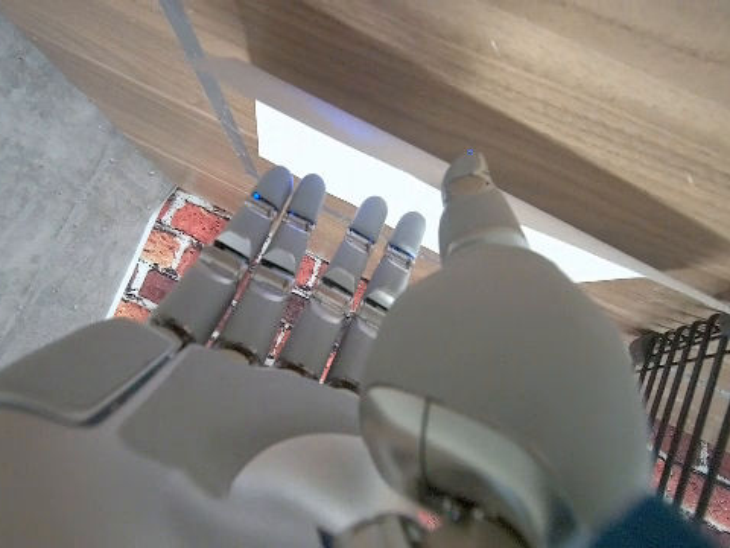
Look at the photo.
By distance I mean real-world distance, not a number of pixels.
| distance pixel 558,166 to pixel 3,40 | 46.4 centimeters |
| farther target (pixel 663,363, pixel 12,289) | pixel 12,289 |
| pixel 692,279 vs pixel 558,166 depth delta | 4.0 centimeters |
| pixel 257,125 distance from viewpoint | 26.2 centimeters |
